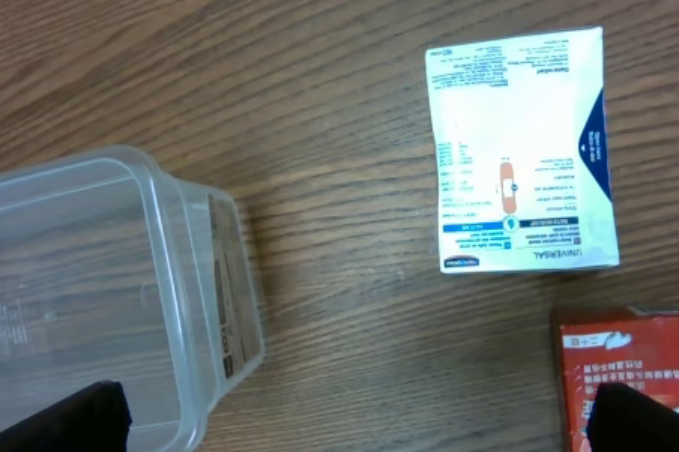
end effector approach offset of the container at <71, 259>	21.4 cm
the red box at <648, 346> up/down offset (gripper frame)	6.8 cm down
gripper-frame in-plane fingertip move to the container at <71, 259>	18.9 cm to the left / 8.0 cm down
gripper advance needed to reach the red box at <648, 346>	10.9 cm
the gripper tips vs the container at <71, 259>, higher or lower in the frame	lower
